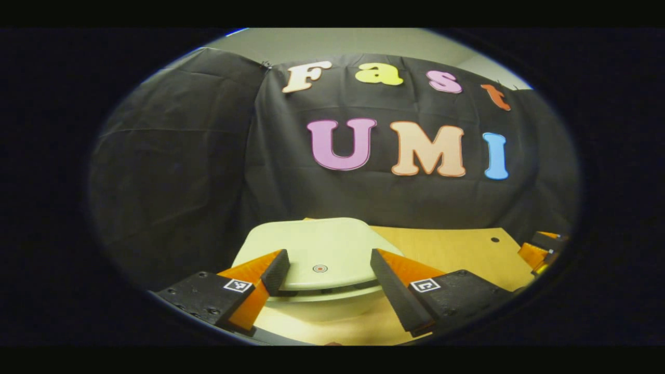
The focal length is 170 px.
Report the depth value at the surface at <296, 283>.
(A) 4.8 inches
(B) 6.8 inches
A
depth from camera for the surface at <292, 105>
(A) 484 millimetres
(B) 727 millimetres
B
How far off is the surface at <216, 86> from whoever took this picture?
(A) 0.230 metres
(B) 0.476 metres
B
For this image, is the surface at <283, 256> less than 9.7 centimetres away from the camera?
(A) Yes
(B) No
B
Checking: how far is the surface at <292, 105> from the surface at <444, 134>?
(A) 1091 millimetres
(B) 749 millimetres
B
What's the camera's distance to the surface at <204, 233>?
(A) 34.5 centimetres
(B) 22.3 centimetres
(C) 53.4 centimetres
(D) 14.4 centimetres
C
